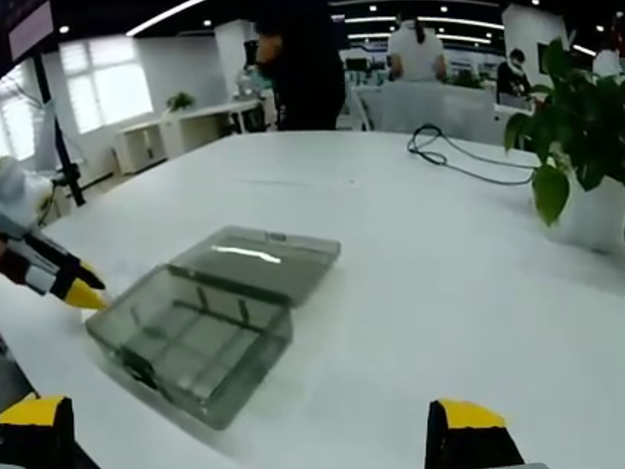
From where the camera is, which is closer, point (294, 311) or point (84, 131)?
point (294, 311)

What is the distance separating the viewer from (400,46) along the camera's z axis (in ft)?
6.382

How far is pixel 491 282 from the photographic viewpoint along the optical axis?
32.0cm

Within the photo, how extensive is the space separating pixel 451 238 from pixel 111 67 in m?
5.727

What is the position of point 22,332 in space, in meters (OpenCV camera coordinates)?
(-0.383, 0.126, 0.267)

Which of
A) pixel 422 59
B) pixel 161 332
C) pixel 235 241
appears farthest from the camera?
pixel 422 59

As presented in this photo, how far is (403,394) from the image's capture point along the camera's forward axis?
211 mm

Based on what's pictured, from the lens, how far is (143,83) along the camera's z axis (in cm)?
451.2

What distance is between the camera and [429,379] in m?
0.220

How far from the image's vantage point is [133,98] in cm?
439.8

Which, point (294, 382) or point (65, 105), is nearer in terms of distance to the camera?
point (294, 382)

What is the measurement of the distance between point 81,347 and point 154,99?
575.1cm

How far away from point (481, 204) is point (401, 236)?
0.700 feet

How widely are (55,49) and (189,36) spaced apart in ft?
9.078

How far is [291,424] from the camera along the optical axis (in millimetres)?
194

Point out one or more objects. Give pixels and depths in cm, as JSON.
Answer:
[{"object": "box", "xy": [184, 332], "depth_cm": 27.9}]

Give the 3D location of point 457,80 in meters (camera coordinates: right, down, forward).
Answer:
(1.471, -1.495, 2.543)

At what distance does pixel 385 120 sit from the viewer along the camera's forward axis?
1.135 meters
